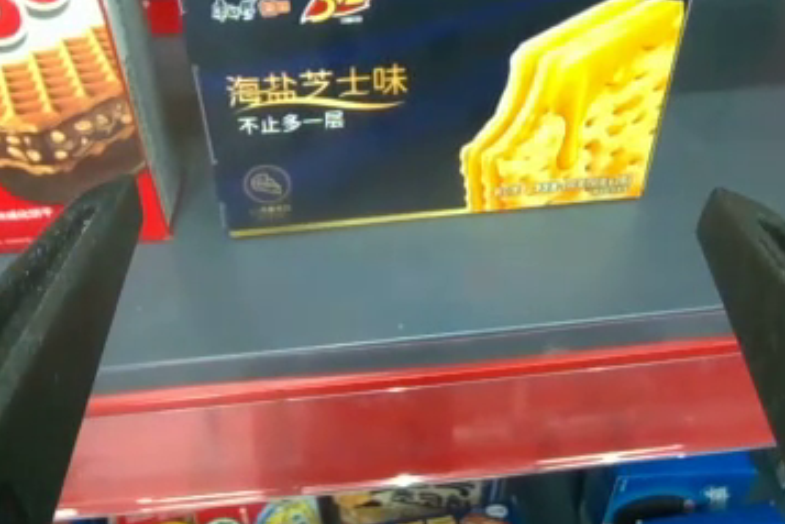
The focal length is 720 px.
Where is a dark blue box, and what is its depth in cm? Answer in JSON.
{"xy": [443, 53], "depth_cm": 21.7}
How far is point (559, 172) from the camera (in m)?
0.246
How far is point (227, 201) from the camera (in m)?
0.247
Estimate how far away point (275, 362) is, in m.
0.210
